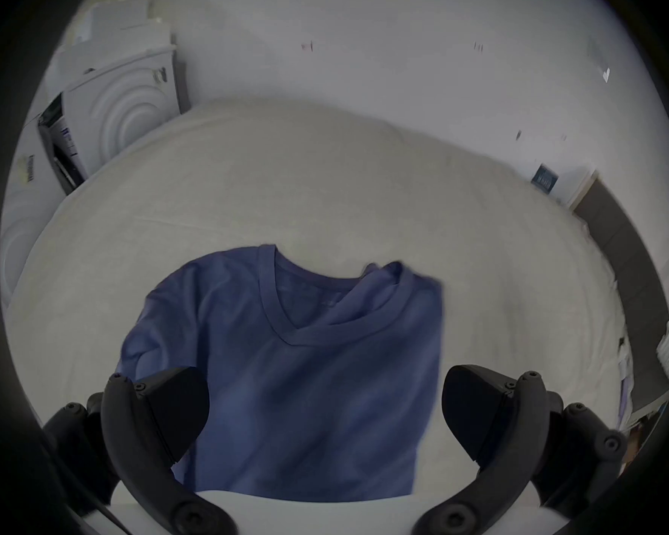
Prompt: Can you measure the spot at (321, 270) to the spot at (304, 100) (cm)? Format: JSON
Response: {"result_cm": 84.6}

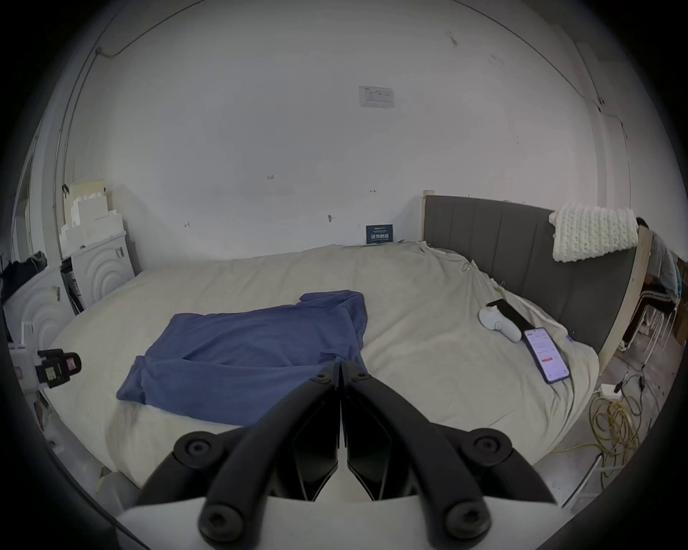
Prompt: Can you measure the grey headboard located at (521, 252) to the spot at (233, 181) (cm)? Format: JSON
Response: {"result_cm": 143.7}

